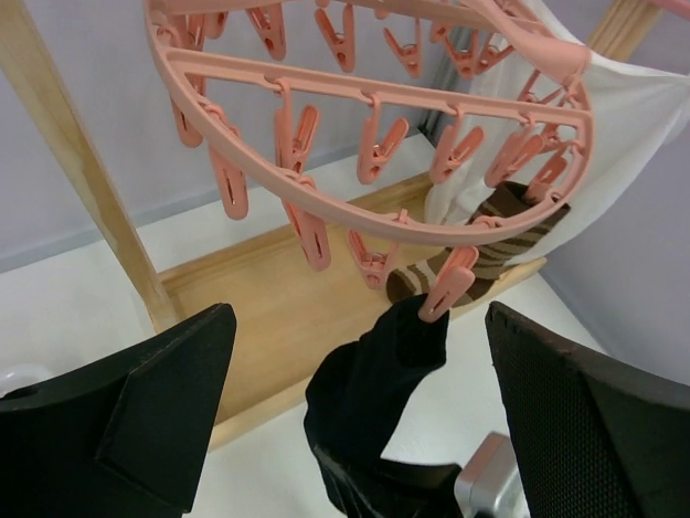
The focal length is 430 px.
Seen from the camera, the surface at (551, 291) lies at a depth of 71.4 cm.
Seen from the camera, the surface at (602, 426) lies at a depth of 7.5 cm.
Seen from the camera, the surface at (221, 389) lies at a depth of 13.9 cm.
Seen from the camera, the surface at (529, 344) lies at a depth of 10.9 cm.
